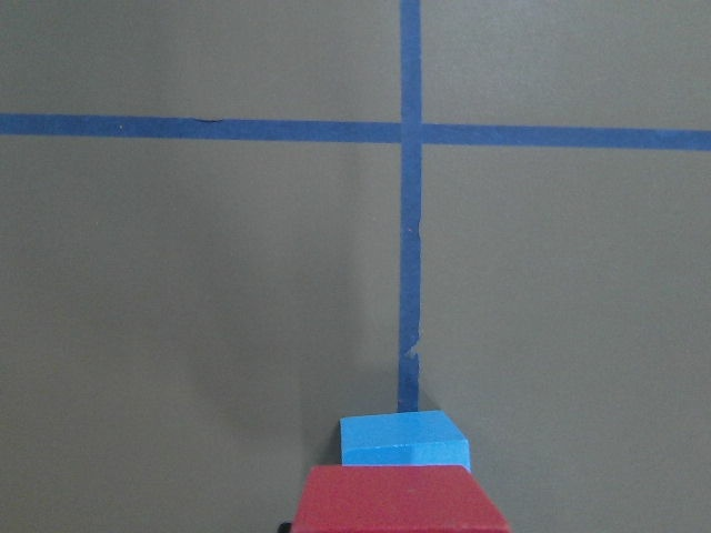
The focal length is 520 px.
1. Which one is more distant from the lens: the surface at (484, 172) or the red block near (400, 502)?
The surface at (484, 172)
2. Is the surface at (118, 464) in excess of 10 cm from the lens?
Yes
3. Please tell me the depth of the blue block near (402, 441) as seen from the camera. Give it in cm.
20.1 cm
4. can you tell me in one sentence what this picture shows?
a red block in front of a blue block on a plain grey surface marked with crossing lines of blue tape.
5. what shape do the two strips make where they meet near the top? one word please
cross
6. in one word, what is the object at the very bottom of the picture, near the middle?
block
